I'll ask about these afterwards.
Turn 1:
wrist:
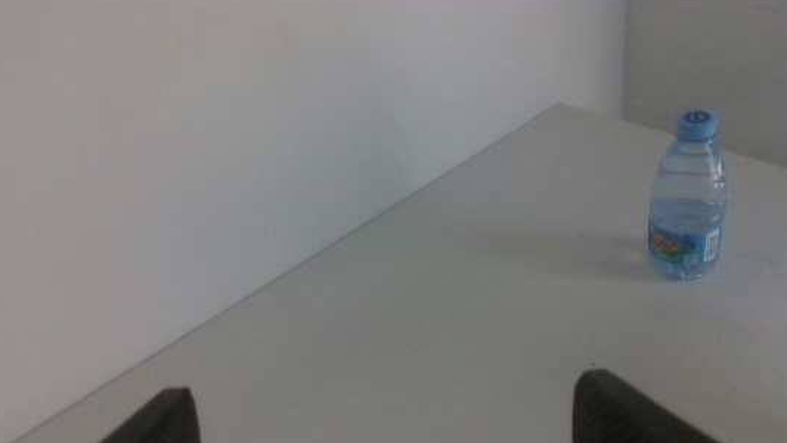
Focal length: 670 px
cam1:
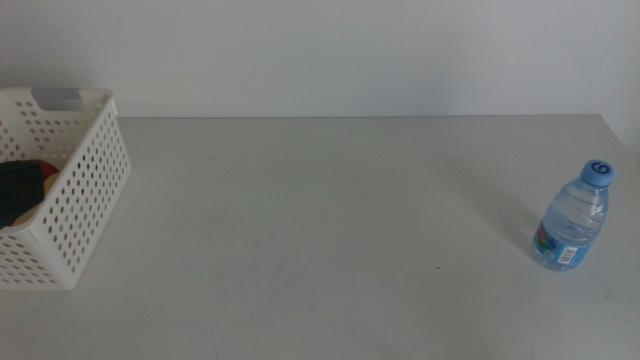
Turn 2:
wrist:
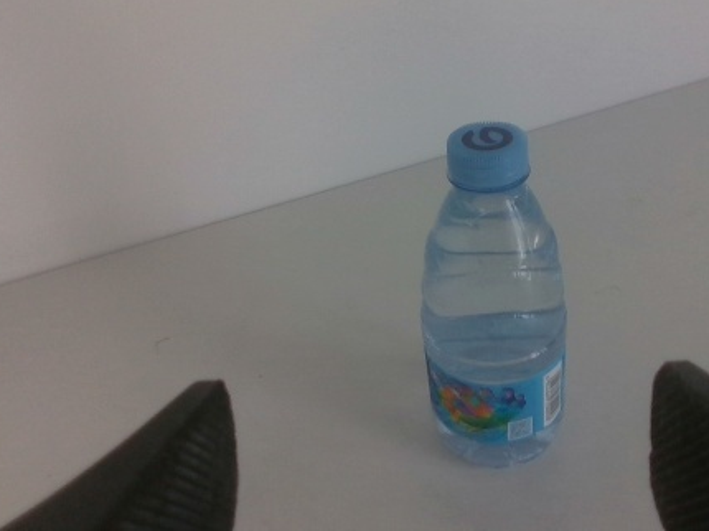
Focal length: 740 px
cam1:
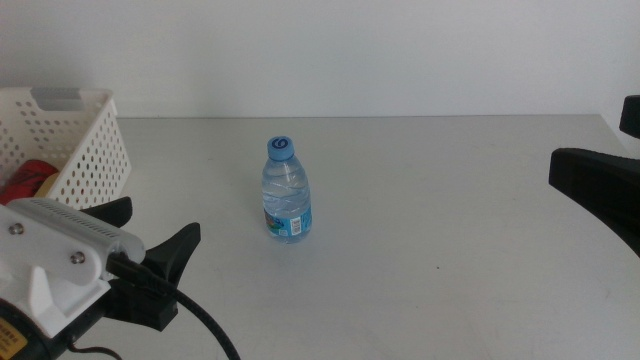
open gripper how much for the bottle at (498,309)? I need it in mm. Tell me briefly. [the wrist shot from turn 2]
That'd be about 63 millimetres.
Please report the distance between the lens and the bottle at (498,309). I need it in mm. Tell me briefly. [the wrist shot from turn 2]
Approximately 305 millimetres.
